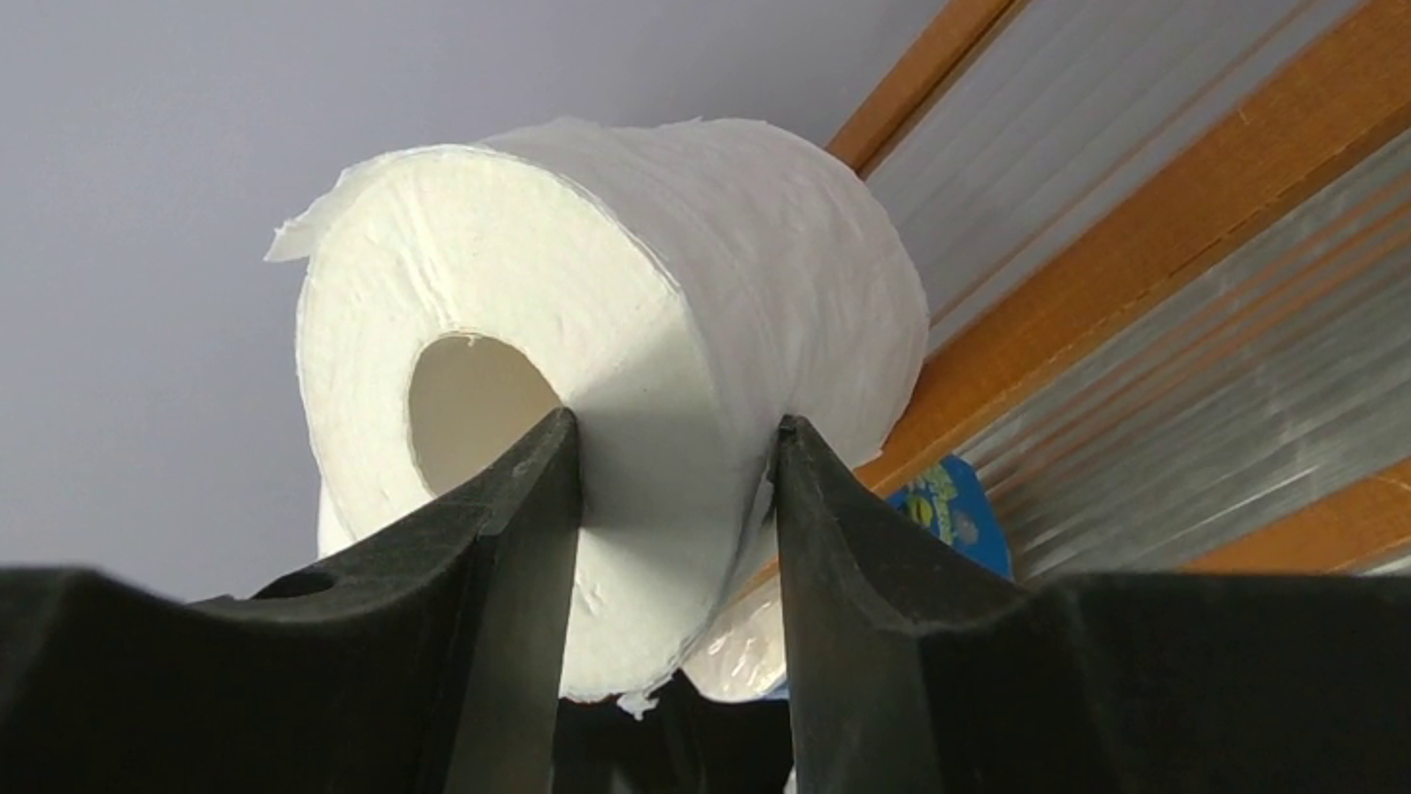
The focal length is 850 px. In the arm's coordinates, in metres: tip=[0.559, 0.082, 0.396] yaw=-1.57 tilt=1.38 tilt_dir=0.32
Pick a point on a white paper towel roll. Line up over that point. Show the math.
White paper towel roll: at (652, 277)
Where the gripper would land: (679, 429)
Error right in the image ≈ 0.021 m (measured parallel to the ground, though from here the point appears left of the landing spot)
Error up in the image ≈ 0.017 m
Image right, in the arm's axes = (cos(yaw), sin(yaw)) = (cos(-1.57), sin(-1.57)) = (0.001, -1.000)
Image up, in the arm's axes = (-sin(yaw), cos(yaw)) = (1.000, 0.001)
Move = error right · image right + error up · image up = 0.021 · (0.001, -1.000) + 0.017 · (1.000, 0.001) = (0.017, -0.021) m
Goal = tip + move = (0.559, 0.082) + (0.017, -0.021) = (0.576, 0.061) m
Distance to move = √(0.017² + (-0.021)²) = 0.027 m
Lined up before the move (within 0.02 m)? 0.027 ≥ 0.02, so no
